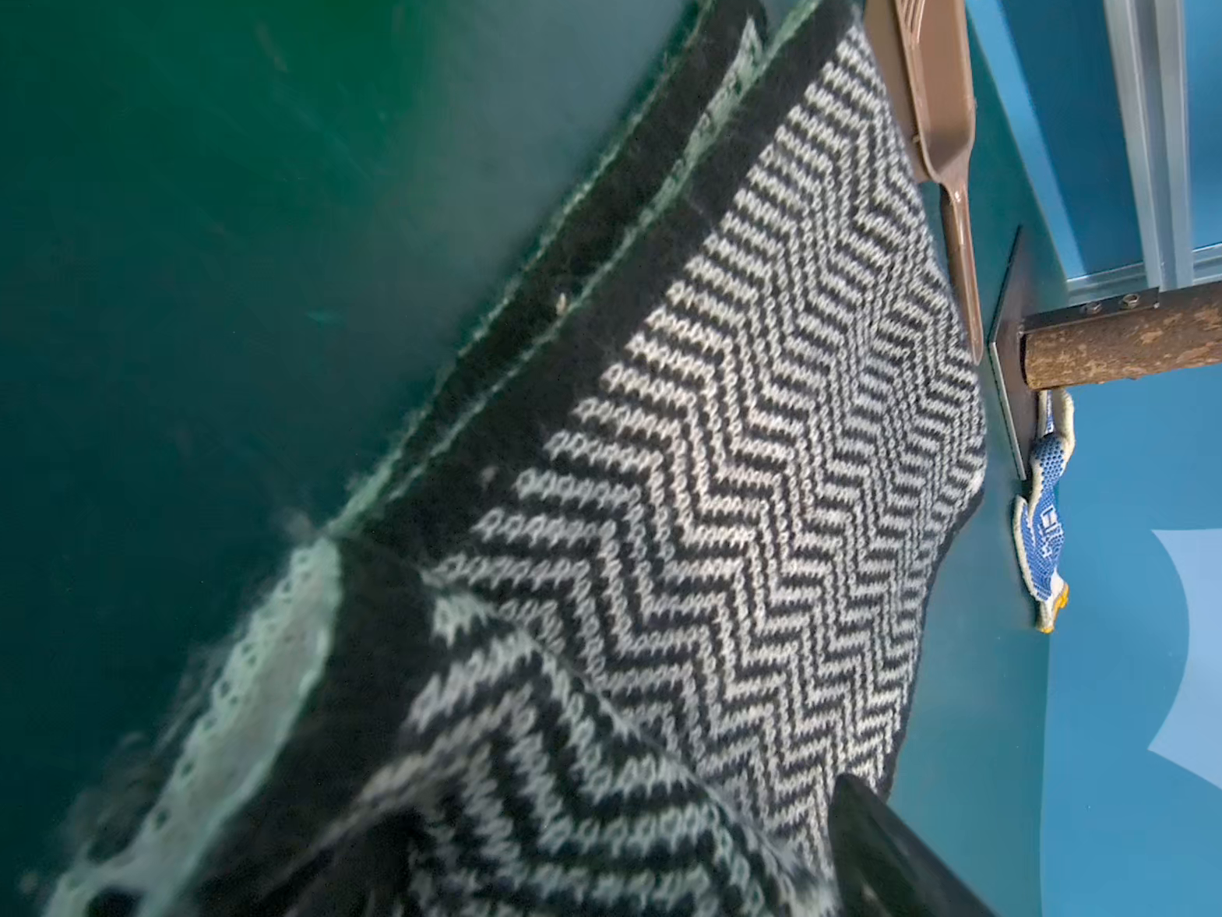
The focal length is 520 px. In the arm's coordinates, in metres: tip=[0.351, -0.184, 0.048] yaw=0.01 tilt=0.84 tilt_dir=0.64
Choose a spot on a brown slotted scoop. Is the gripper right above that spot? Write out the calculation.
Brown slotted scoop: at (942, 107)
Going straight down, the gripper lands at: (519, 705)
Error right in the image ≈ 0.221 m
Error up in the image ≈ 0.210 m
Image right, in the arm's axes = (cos(yaw), sin(yaw)) = (cos(0.01), sin(0.01)) = (1.000, 0.010)
Image up, in the arm's axes = (-sin(yaw), cos(yaw)) = (-0.010, 1.000)
Move = error right * image right + error up * image up = 0.221 * (1.000, 0.010) + 0.210 * (-0.010, 1.000) = (0.219, 0.212) m
Target = tip + move = (0.351, -0.184) + (0.219, 0.212) = (0.570, 0.028) m
Length of the move = sqrt(0.219^2 + 0.212^2) = 0.305 m
Lined up (within 0.02 m)? 0.305 >= 0.02, so no
